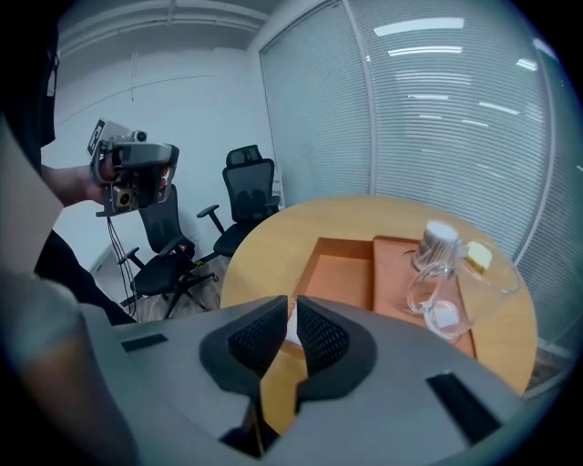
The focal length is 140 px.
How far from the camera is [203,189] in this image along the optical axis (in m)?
1.319

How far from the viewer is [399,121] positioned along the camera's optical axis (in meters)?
0.542

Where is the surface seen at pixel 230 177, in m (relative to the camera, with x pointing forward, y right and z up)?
(1.215, -0.592, 0.520)

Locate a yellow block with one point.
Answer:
(479,257)

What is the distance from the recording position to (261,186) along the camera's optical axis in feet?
3.960

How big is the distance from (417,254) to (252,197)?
127.1 centimetres

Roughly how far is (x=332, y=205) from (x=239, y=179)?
0.958 meters

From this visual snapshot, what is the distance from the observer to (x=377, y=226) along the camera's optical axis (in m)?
0.442

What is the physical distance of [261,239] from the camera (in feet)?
1.499

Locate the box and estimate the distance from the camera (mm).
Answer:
(342, 278), 272 mm

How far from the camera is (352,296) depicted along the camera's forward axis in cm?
22.9

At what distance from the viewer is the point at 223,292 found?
0.276m

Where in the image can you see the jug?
[437,291]

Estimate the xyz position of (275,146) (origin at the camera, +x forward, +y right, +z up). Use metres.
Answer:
(1.425, -0.192, 0.958)

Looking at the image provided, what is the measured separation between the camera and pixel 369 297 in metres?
0.216

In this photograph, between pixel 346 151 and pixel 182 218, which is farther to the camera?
pixel 182 218

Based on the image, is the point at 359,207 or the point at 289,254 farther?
the point at 359,207

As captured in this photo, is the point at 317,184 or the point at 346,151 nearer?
the point at 346,151

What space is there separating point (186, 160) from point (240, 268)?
1.461 m

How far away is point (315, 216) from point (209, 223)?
55.33 inches
